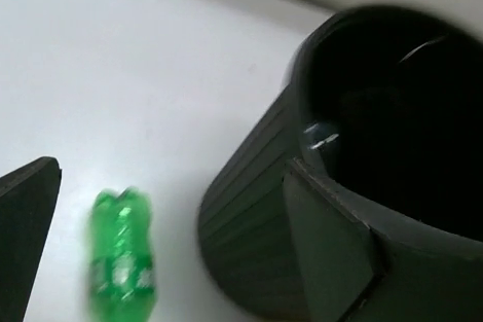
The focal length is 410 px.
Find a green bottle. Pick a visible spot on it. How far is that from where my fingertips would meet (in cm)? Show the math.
Where the fingertips would meet: pixel (168, 167), depth ~ 14.9 cm
Green bottle: pixel (121, 266), depth ~ 36.0 cm
Ahead = object depth - fingertip depth = 36.0 - 14.9 = 21.1 cm
Right of the fingertips ~ -5.0 cm
Down from the fingertips ~ 11.3 cm
Distance = sqrt(ahead**2 + right**2 + down**2) = sqrt(21.1**2 + (-5.0)**2 + 11.3**2) = 24.5 cm
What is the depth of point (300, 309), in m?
0.308
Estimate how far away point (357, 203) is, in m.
0.098
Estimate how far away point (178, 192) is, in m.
0.471
